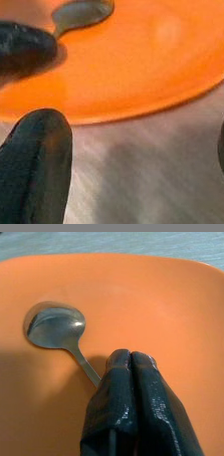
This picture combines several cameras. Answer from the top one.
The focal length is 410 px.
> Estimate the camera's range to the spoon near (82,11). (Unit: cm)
about 29.7cm
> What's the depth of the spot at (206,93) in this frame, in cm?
about 22.6cm
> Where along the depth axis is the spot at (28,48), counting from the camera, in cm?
about 23.1cm
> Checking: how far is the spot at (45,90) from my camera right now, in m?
about 0.239m
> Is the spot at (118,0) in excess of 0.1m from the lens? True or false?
true
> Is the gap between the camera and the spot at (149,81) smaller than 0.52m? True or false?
true
